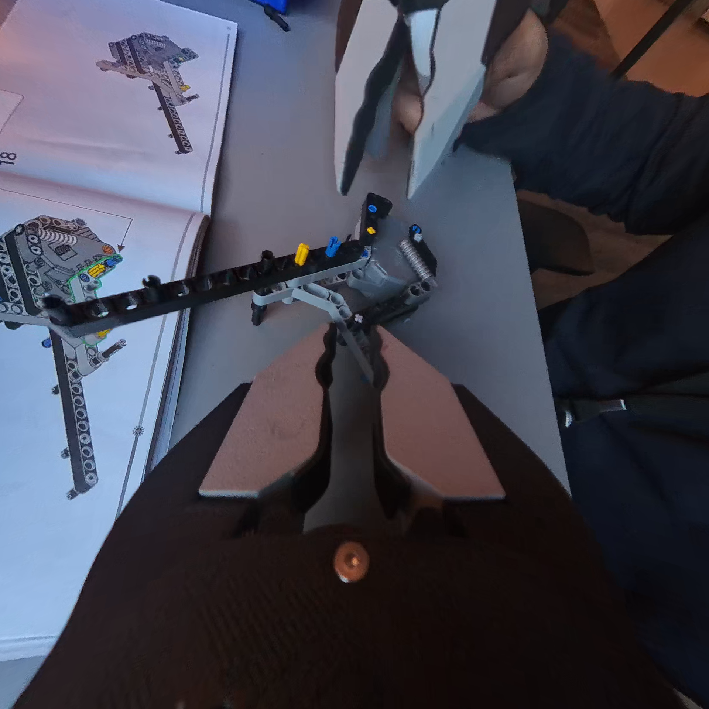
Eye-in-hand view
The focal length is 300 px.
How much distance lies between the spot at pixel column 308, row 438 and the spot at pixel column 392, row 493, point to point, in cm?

Roughly 2.5 centimeters in a straight line.

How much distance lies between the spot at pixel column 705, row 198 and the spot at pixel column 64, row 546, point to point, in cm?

Roughly 48.3 centimeters in a straight line.

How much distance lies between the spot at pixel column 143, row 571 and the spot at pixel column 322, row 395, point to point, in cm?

Roughly 5.4 centimeters in a straight line.

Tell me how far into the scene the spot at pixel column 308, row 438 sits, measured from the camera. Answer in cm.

It's 7.6 centimeters away.

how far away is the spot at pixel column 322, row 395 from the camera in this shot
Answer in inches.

Approximately 3.6 inches.

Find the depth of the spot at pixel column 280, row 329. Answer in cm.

Estimated at 16.4 centimeters.

